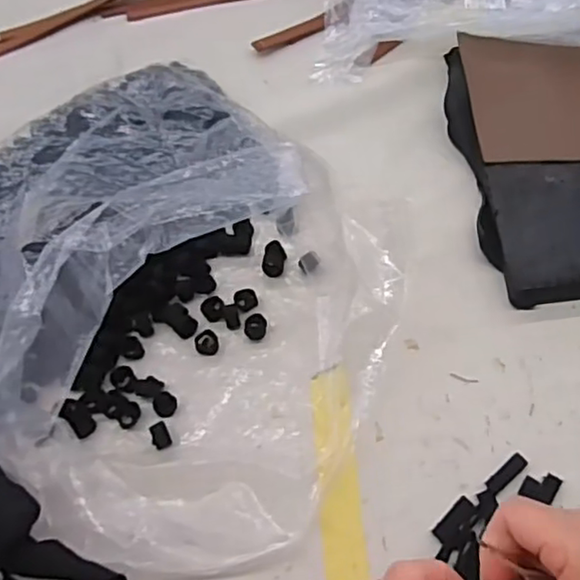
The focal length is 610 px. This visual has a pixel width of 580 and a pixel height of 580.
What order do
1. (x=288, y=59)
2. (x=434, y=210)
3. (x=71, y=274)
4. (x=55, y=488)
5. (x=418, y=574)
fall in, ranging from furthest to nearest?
(x=288, y=59) > (x=434, y=210) > (x=55, y=488) > (x=71, y=274) > (x=418, y=574)

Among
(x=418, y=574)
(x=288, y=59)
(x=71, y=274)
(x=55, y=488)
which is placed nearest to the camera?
(x=418, y=574)

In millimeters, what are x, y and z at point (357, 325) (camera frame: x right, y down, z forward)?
(45, 23, 392)

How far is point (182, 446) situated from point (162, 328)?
8.7 centimetres

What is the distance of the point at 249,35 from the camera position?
60.5cm

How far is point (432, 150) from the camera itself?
0.490 metres

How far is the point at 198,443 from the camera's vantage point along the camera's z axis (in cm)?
40.6

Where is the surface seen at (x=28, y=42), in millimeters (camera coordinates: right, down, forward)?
(-247, -241, 644)

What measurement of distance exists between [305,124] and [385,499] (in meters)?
0.317

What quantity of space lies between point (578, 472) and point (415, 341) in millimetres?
132

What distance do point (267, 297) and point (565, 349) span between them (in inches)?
8.35

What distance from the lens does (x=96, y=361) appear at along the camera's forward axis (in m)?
0.440

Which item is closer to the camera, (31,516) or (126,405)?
(31,516)

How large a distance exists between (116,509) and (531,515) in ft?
0.777

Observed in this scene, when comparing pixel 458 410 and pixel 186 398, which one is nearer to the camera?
pixel 458 410

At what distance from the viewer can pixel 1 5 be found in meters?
0.693

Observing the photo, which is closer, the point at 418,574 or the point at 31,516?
the point at 418,574

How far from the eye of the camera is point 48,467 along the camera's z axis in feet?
1.297

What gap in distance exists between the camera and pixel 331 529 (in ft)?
1.177

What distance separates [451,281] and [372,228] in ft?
0.242

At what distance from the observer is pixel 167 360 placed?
43.8 centimetres

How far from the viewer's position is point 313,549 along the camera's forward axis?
1.170ft

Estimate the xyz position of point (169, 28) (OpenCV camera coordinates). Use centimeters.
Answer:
(-11.3, -25.7, 62.5)
